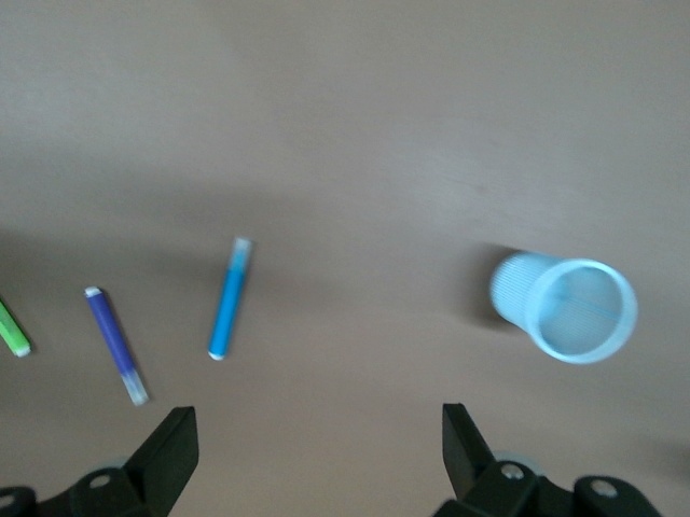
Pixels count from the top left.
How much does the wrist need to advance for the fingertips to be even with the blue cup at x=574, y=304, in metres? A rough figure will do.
0.25 metres
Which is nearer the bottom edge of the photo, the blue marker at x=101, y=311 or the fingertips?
the fingertips
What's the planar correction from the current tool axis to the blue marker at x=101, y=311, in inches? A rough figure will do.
left by 9 inches, down by 1 inch
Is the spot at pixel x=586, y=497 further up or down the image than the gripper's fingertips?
down
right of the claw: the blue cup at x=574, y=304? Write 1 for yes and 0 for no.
1
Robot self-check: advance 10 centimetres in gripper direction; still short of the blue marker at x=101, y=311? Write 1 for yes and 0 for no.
1
